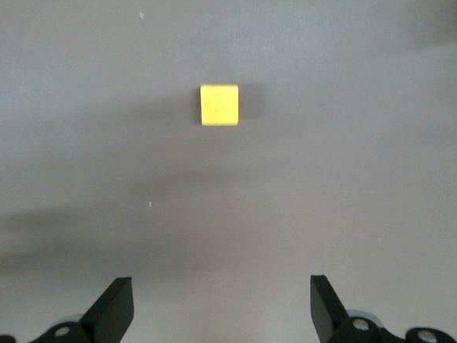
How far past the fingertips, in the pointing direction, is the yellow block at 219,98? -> About 24.9 centimetres
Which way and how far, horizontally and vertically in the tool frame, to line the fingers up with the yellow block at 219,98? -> Left 1.5 centimetres, up 12.8 centimetres
